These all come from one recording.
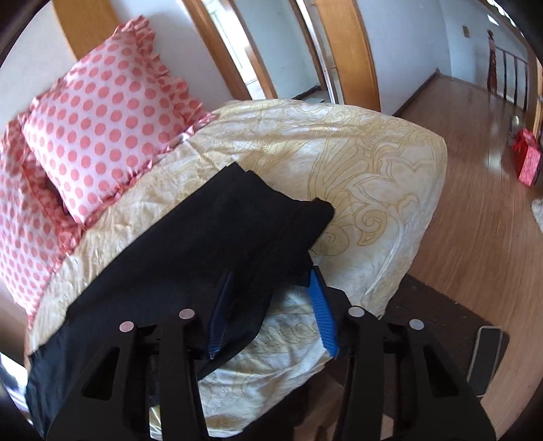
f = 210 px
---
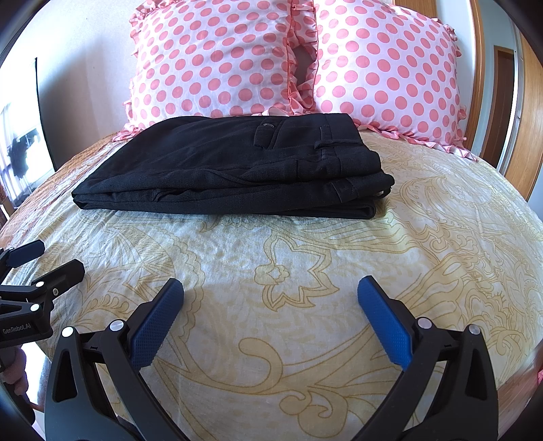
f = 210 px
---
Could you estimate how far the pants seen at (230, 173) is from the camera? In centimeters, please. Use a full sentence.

The camera depth at the pants seen at (230, 173) is 14.6 centimeters.

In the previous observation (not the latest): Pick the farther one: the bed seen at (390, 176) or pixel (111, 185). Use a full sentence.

For the bed seen at (390, 176) versus pixel (111, 185), the deeper object is pixel (111, 185).

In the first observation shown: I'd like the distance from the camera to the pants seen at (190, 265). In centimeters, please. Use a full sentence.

In camera coordinates, the pants seen at (190, 265) have a depth of 15.1 centimeters.

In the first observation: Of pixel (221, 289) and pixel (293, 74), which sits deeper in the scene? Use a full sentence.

Of pixel (221, 289) and pixel (293, 74), the one sitting further away is pixel (293, 74).

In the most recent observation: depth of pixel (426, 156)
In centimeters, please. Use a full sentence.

From where the picture was taken, pixel (426, 156) is about 28.4 centimeters away.

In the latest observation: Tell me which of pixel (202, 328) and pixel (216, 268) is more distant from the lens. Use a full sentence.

Given pixel (202, 328) and pixel (216, 268), the farther one from the lens is pixel (216, 268).

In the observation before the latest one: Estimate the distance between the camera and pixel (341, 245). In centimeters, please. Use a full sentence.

The estimated depth of pixel (341, 245) from the camera is 13.1 centimeters.

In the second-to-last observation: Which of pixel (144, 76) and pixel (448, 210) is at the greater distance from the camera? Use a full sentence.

Of pixel (144, 76) and pixel (448, 210), the one with the larger depth is pixel (448, 210).

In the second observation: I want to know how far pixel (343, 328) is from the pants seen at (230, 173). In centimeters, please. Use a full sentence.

In the real scene, pixel (343, 328) and the pants seen at (230, 173) are separated by 12.3 centimeters, point to point.

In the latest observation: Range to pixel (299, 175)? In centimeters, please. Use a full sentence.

Looking through the camera, pixel (299, 175) is about 14.3 centimeters away.

